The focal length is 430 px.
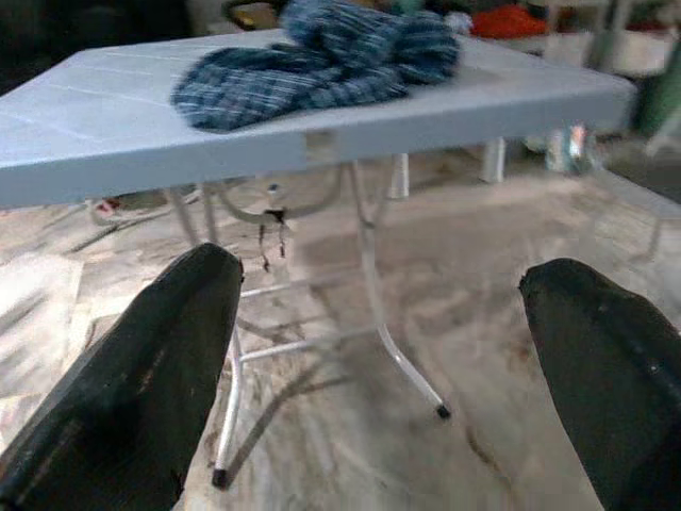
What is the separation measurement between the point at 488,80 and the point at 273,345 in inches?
33.69

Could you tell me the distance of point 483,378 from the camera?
102.3cm

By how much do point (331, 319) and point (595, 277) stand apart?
1.15m

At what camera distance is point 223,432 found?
2.935 feet

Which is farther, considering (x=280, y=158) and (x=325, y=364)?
(x=325, y=364)

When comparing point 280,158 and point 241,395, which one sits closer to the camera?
point 280,158

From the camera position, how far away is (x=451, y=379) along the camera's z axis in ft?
3.36

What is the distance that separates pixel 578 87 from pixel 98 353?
536mm

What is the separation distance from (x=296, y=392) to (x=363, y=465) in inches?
9.24

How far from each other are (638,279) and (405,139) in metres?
1.22

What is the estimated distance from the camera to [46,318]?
51.11 inches

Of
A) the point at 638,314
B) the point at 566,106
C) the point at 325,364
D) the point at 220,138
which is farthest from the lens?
the point at 325,364

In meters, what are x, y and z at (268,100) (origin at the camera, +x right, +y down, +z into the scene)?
(-0.068, -0.145, 0.413)

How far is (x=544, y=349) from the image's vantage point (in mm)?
95

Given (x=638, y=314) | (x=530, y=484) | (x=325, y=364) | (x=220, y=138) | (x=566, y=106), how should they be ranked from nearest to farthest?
1. (x=638, y=314)
2. (x=220, y=138)
3. (x=566, y=106)
4. (x=530, y=484)
5. (x=325, y=364)

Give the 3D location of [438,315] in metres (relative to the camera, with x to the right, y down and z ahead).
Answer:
(0.272, 0.174, 1.196)

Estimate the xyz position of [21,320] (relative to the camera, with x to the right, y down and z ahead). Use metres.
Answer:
(-0.953, 0.204, 1.300)

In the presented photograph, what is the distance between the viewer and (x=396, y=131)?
415 mm

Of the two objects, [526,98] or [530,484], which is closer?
[526,98]

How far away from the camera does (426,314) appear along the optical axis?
1202 mm

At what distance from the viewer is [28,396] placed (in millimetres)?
1071

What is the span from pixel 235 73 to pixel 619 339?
1.443 ft

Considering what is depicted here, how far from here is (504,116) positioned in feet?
1.44
